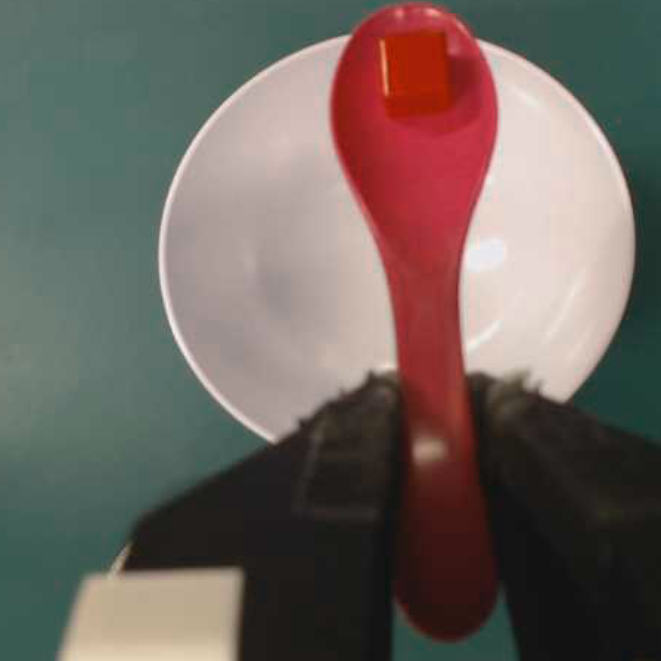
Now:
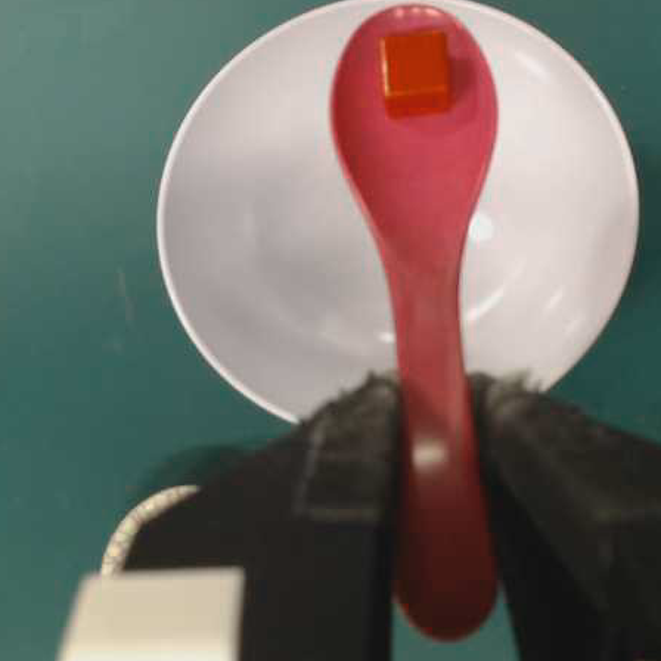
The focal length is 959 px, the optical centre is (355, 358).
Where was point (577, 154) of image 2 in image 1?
[576, 179]
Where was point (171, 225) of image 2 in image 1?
[173, 253]
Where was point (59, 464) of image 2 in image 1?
[62, 494]
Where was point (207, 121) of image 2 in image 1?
[208, 151]
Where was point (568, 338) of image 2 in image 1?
[570, 362]
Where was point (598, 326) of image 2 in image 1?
[599, 349]
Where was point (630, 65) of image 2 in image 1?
[628, 92]
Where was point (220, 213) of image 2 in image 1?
[221, 241]
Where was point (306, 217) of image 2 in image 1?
[307, 245]
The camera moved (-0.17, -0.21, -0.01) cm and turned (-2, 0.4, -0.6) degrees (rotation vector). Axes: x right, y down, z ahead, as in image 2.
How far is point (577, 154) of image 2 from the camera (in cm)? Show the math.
Match in image 1: (576, 179)
Lens distortion: small
Corrected for the turn = (576, 179) rotated by (2, -0.4, 0.6) degrees = (573, 147)
Shift in y = 147 − 154 = -7 px, too small to triangulate
Depth by eye ≈ 32.2 cm
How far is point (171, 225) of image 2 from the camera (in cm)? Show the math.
Match in image 1: (173, 253)
Lens distortion: small
Corrected for the turn = (173, 253) rotated by (2, -0.4, 0.6) degrees = (167, 217)
Shift in y = 217 − 225 = -8 px, too small to triangulate
Depth by eye ≈ 31.4 cm
